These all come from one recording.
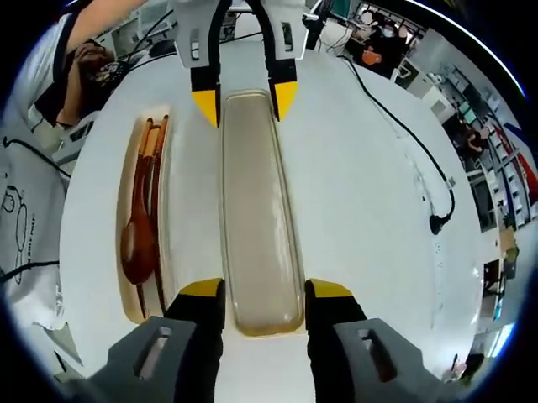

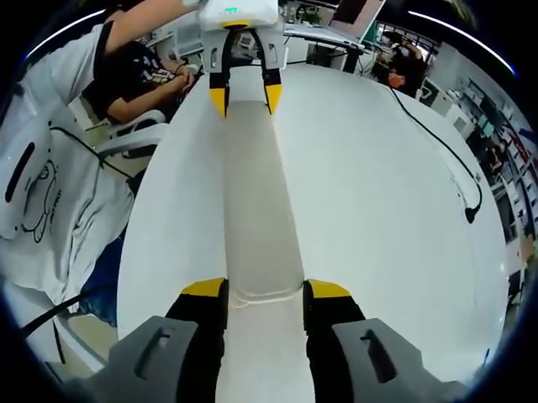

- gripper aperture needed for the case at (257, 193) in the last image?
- 5.1 centimeters
